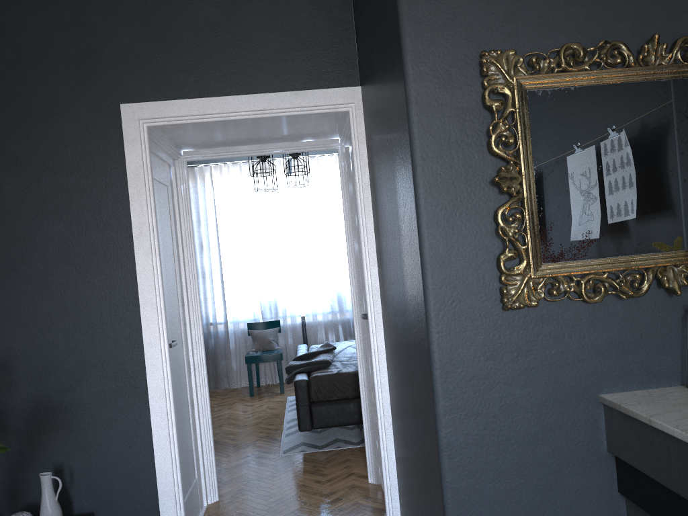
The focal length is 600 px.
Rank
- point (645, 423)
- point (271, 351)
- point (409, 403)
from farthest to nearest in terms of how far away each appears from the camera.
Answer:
point (271, 351)
point (409, 403)
point (645, 423)

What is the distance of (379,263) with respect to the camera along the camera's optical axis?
2796mm

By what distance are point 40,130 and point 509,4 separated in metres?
2.18

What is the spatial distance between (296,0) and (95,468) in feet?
8.00

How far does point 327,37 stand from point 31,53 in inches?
55.0

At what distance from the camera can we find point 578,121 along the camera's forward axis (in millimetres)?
1781

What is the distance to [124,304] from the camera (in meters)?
2.83

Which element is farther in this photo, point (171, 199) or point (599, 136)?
point (171, 199)

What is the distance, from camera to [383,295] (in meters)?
2.73

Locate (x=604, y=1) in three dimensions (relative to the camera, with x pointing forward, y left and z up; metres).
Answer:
(1.81, -0.79, 0.81)

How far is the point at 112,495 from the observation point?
283 centimetres

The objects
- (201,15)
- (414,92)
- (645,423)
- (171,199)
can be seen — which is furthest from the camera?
(171,199)

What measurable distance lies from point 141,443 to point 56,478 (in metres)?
0.39

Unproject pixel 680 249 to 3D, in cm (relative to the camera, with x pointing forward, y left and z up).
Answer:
(180, -102, 5)

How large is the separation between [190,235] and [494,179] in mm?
2478

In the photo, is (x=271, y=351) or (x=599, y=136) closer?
(x=599, y=136)

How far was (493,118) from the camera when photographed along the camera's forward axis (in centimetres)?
179

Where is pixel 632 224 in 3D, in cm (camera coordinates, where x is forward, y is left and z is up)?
(179, -87, 13)

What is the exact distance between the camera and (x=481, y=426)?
5.87ft

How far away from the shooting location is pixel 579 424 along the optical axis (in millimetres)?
1808

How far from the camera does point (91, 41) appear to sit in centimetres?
281

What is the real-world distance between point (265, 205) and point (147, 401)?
472 centimetres

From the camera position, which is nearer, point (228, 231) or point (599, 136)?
point (599, 136)
